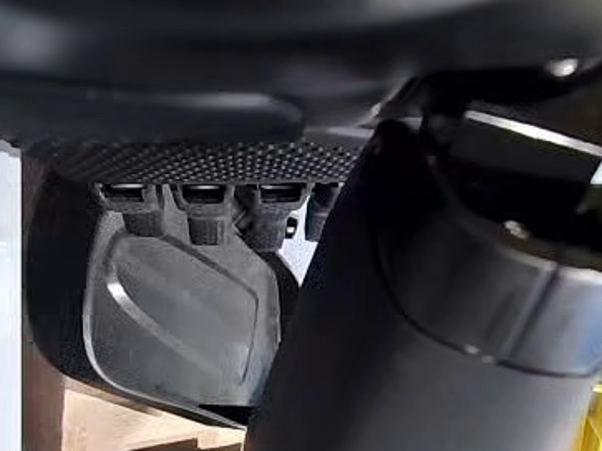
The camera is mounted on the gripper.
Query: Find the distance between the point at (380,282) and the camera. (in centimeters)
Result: 6.7
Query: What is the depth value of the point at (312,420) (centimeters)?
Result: 7.7
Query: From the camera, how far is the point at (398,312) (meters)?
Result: 0.066
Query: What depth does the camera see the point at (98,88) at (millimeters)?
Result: 60
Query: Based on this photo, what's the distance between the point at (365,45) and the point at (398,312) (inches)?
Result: 1.3
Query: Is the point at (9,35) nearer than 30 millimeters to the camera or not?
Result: no
